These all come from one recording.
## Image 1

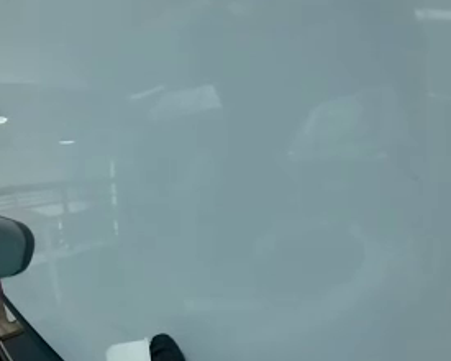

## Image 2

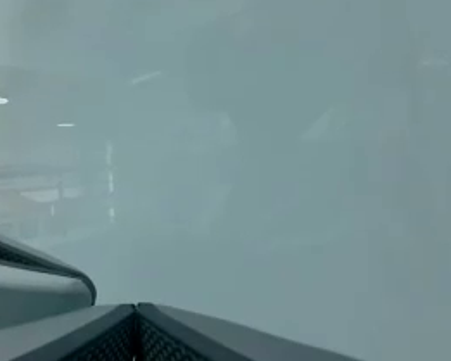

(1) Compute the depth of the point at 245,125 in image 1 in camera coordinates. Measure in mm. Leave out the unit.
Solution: 100
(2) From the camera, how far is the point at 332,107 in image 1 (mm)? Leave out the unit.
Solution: 85
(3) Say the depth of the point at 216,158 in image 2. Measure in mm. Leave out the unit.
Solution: 138
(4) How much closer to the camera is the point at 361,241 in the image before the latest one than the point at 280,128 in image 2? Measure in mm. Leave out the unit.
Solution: 40
